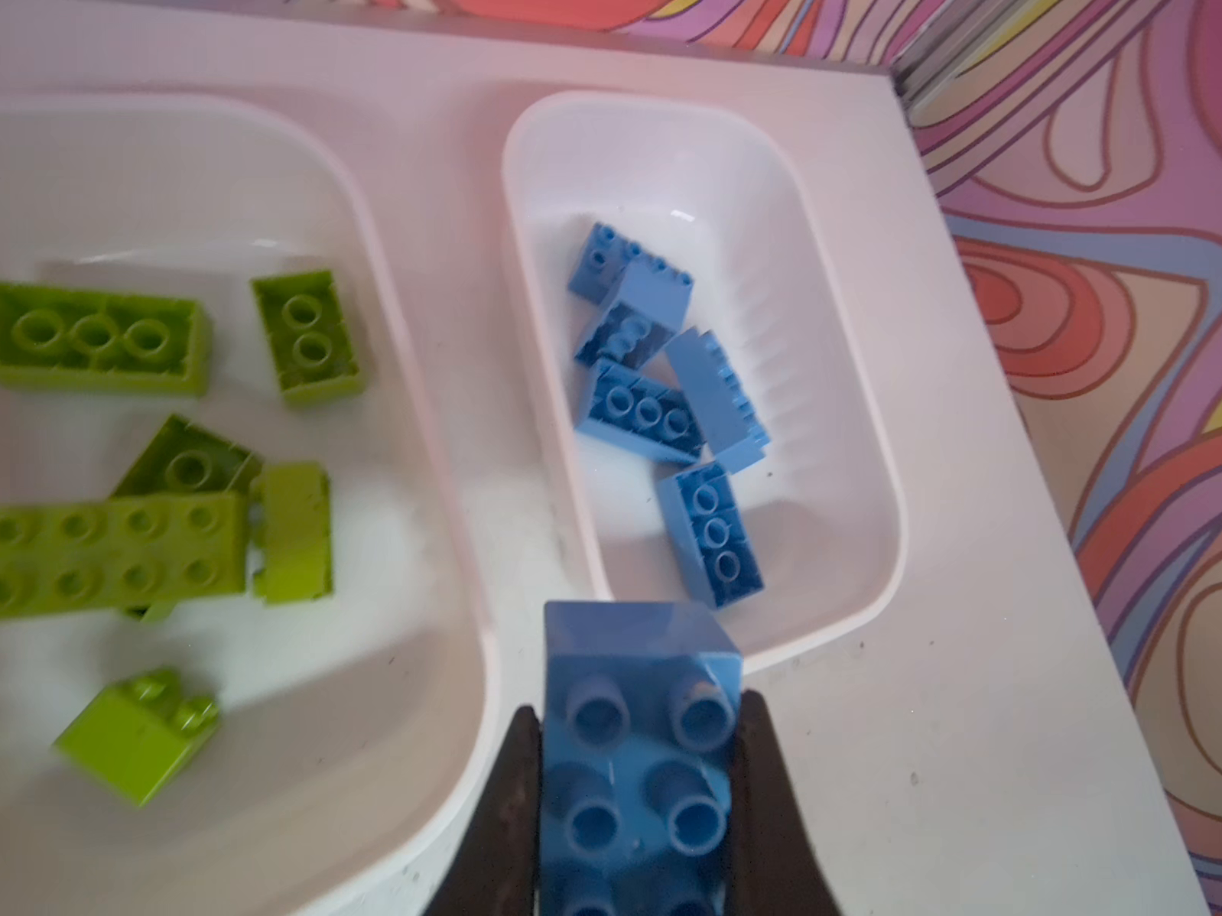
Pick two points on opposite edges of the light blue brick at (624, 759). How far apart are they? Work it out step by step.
Real size ≈ 2.9 cm
Edges: (542, 757), (729, 762)
Apparent size = √((729 - 542)² + (762 - 757)²) = 187 px
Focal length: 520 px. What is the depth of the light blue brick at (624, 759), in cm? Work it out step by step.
Depth = focal length · real size / apparent size = 520 · 2.9 / 187 = 8.1 cm
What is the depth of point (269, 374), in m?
0.223
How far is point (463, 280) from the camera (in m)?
0.266
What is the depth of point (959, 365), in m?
0.381
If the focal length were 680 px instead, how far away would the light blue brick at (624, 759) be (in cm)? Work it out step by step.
Depth = focal length · real size / apparent size = 680 · 2.9 / 187 = 10.5 cm
